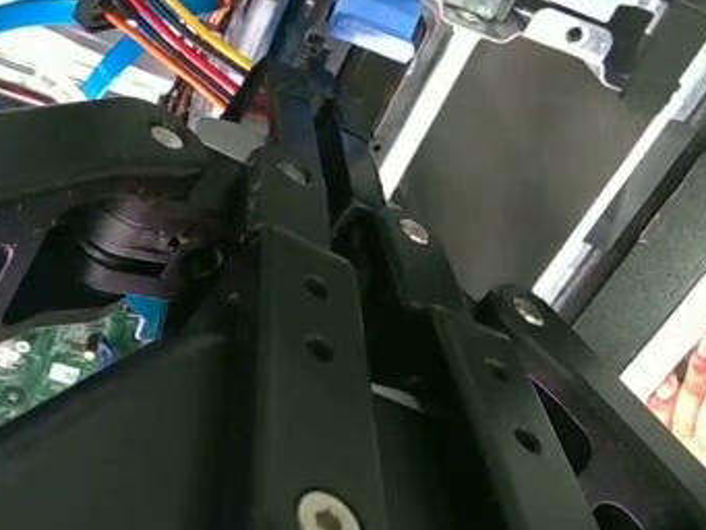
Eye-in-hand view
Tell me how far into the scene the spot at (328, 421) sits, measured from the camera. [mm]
75 millimeters
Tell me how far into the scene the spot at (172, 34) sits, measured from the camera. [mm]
158 millimeters
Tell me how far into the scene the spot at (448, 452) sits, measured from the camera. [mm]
90 millimeters
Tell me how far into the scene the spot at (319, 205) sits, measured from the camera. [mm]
116 millimeters
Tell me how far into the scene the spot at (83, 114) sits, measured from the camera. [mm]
100 millimeters
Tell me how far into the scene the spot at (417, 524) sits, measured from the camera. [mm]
81 millimeters
